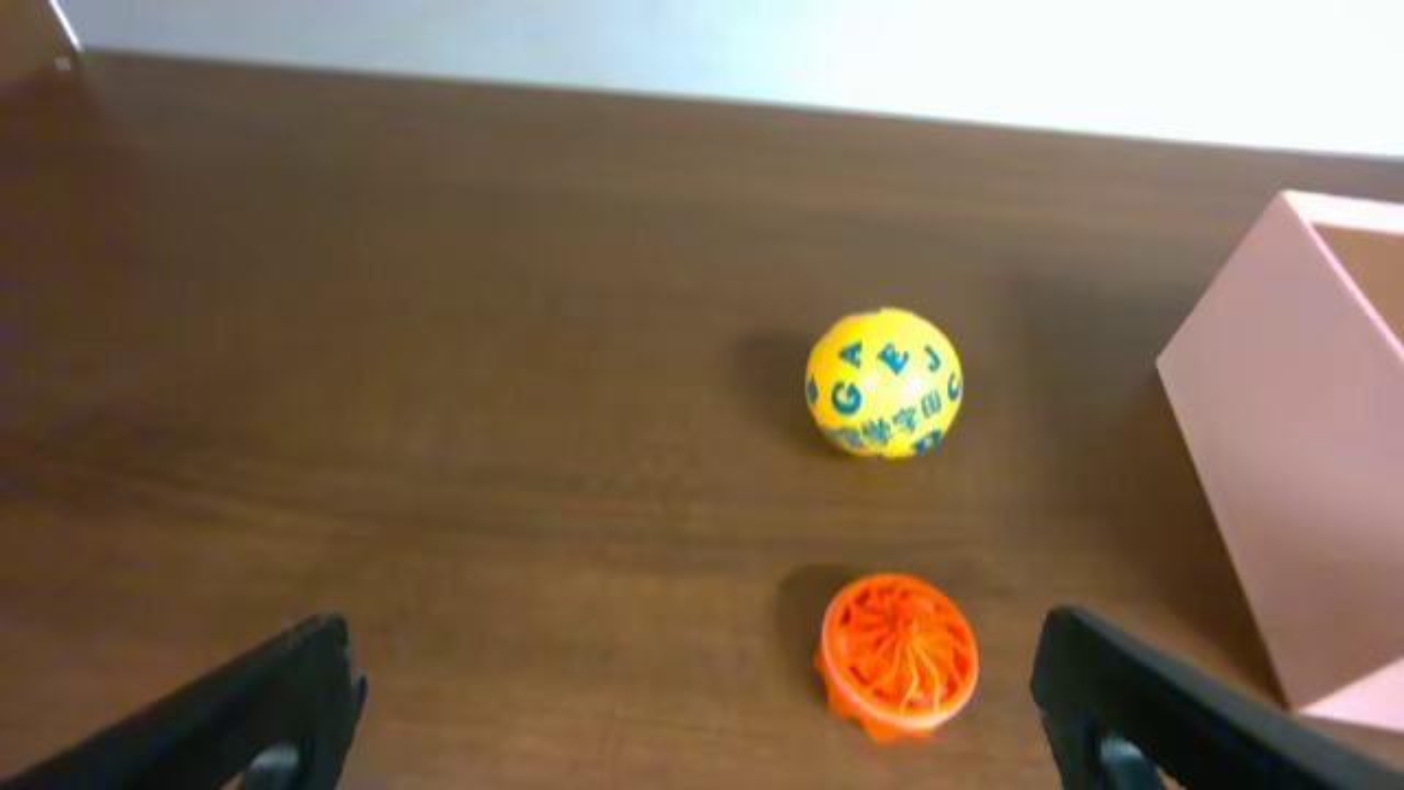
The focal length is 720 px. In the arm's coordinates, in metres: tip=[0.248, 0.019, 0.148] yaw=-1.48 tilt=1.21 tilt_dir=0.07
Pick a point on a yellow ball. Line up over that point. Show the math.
Yellow ball: at (885, 382)
Spot straight below the gripper: below the picture
Error right in the picture ~ 0.075 m
Error up in the picture ~ 0.154 m
Picture right, in the arm's axes = (cos(yaw), sin(yaw)) = (cos(-1.48), sin(-1.48)) = (0.091, -0.996)
Picture up, in the arm's axes = (-sin(yaw), cos(yaw)) = (0.996, 0.091)
Move = error right * picture right + error up * picture up = 0.075 * (0.091, -0.996) + 0.154 * (0.996, 0.091) = (0.160, -0.061) m
New position = tip + move = (0.248, 0.019) + (0.160, -0.061) = (0.408, -0.042) m
Distance to move = sqrt(0.160**2 + (-0.061)**2) = 0.171 m
Lined up before the move (within 0.02 m)? 0.171 >= 0.02, so no
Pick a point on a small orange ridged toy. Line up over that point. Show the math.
Small orange ridged toy: at (900, 657)
Spot straight below the gripper: below the picture
Error right in the picture ~ 0.073 m
Error up in the picture ~ 0.060 m
Picture right, in the arm's axes = (cos(yaw), sin(yaw)) = (cos(-1.48), sin(-1.48)) = (0.091, -0.996)
Picture up, in the arm's axes = (-sin(yaw), cos(yaw)) = (0.996, 0.091)
Move = error right * picture right + error up * picture up = 0.073 * (0.091, -0.996) + 0.060 * (0.996, 0.091) = (0.066, -0.067) m
New position = tip + move = (0.248, 0.019) + (0.066, -0.067) = (0.314, -0.048) m
Distance to move = sqrt(0.066**2 + (-0.067)**2) = 0.094 m
Lined up before the move (within 0.02 m)? 0.094 >= 0.02, so no
